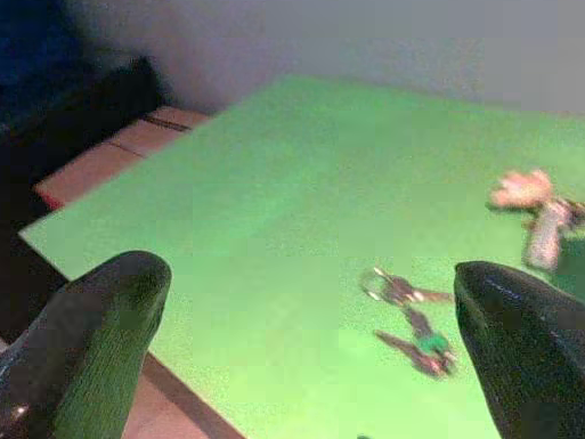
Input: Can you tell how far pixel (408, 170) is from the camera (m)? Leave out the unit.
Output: 0.466
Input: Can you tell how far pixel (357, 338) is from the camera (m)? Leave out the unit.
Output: 0.323
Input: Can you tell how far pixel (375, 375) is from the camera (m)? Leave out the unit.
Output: 0.299
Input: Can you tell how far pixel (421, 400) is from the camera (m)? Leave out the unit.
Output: 0.283
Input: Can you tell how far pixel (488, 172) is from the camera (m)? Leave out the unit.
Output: 0.444
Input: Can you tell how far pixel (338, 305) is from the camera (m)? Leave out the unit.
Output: 0.348
